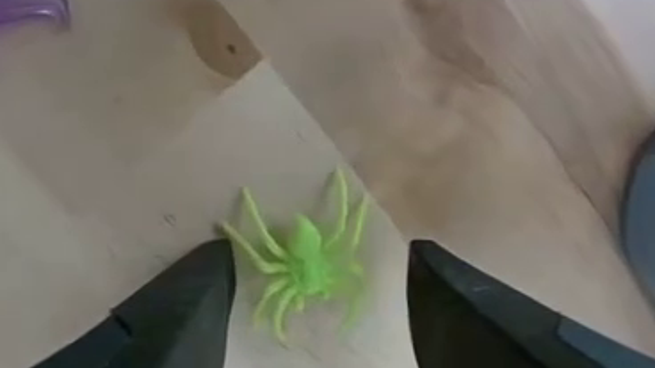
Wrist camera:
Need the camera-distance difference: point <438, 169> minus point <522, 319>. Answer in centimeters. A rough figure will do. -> 4
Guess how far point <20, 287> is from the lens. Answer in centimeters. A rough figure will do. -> 10
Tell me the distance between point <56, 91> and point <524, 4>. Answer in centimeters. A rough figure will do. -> 9
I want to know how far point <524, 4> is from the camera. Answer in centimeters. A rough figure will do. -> 12
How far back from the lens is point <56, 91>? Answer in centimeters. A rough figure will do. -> 9
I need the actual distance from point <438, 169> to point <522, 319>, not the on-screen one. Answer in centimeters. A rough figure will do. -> 4
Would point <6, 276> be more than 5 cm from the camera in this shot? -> Yes.
